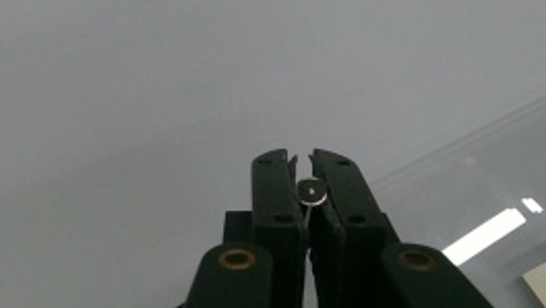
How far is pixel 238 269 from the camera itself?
0.070 metres

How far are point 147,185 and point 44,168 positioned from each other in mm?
35

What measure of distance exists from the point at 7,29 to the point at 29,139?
0.049 metres

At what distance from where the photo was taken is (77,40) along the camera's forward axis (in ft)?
0.554

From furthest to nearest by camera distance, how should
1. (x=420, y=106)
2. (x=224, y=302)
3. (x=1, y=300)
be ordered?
(x=420, y=106) → (x=1, y=300) → (x=224, y=302)

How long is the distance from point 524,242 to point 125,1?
0.570ft

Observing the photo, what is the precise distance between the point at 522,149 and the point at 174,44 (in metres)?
0.137

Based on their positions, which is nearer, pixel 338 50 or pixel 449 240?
pixel 449 240

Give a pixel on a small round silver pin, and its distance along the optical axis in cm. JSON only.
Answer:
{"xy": [311, 191], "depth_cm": 9.4}

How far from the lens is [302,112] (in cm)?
16.7

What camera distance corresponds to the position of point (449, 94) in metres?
0.178

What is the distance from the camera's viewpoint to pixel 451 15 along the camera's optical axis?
194 mm

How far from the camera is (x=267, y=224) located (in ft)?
0.261

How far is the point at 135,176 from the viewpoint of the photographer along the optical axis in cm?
15.0

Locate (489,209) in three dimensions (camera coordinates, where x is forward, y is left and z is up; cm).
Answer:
(16.0, -7.6, -2.0)

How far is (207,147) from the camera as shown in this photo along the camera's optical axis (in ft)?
0.517

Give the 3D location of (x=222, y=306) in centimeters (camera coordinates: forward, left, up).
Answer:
(6.1, 0.7, -2.1)

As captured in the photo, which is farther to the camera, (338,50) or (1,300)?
(338,50)
